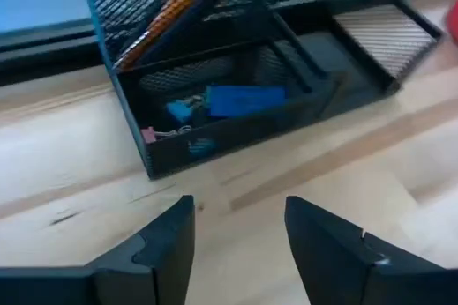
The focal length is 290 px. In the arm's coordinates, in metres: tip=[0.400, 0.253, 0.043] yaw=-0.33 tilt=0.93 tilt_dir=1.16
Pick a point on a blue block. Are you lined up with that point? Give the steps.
Blue block: at (234, 100)
Going straight down, the gripper lands at: (227, 249)
Offset right in the picture ≈ 0.003 m
Offset up in the picture ≈ 0.094 m
Picture right, in the arm's axes = (cos(yaw), sin(yaw)) = (cos(-0.33), sin(-0.33)) = (0.946, -0.324)
Picture up, in the arm's axes = (-sin(yaw), cos(yaw)) = (0.324, 0.946)
Move = offset right × picture right + offset up × picture up = 0.003 × (0.946, -0.324) + 0.094 × (0.324, 0.946) = (0.033, 0.088) m
Goal = tip + move = (0.400, 0.253) + (0.033, 0.088) = (0.433, 0.341) m
Distance to move = √(0.033² + 0.088²) = 0.094 m
Lined up (within 0.02 m)? 0.094 ≥ 0.02, so no
